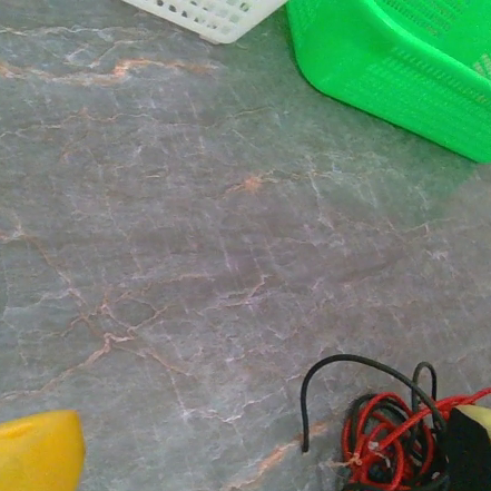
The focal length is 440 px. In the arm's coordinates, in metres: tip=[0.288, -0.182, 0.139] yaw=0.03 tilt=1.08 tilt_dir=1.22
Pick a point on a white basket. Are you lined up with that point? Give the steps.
White basket: at (221, 21)
Spot straight below the gripper: (94, 470)
Gap right in the picture ≈ 0.029 m
Gap up in the picture ≈ 0.298 m
Picture right, in the arm's axes = (cos(yaw), sin(yaw)) = (cos(0.03), sin(0.03)) = (1.000, 0.030)
Picture up, in the arm's axes = (-sin(yaw), cos(yaw)) = (-0.030, 1.000)
Move = gap right * picture right + gap up * picture up = 0.029 * (1.000, 0.030) + 0.298 * (-0.030, 1.000) = (0.020, 0.299) m
New position = tip + move = (0.288, -0.182) + (0.020, 0.299) = (0.308, 0.117) m
Distance to move = sqrt(0.020^2 + 0.299^2) = 0.300 m
Lined up (within 0.02 m)? 0.300 >= 0.02, so no
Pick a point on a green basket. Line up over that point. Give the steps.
Green basket: at (458, 71)
Spot straight below the gripper: (94, 470)
Gap right in the picture ≈ 0.206 m
Gap up in the picture ≈ 0.291 m
Picture right, in the arm's axes = (cos(yaw), sin(yaw)) = (cos(0.03), sin(0.03)) = (1.000, 0.030)
Picture up, in the arm's axes = (-sin(yaw), cos(yaw)) = (-0.030, 1.000)
Move = gap right * picture right + gap up * picture up = 0.206 * (1.000, 0.030) + 0.291 * (-0.030, 1.000) = (0.197, 0.297) m
New position = tip + move = (0.288, -0.182) + (0.197, 0.297) = (0.485, 0.115) m
Distance to move = sqrt(0.197^2 + 0.297^2) = 0.356 m
Lined up before the move (within 0.02 m)? 0.356 >= 0.02, so no
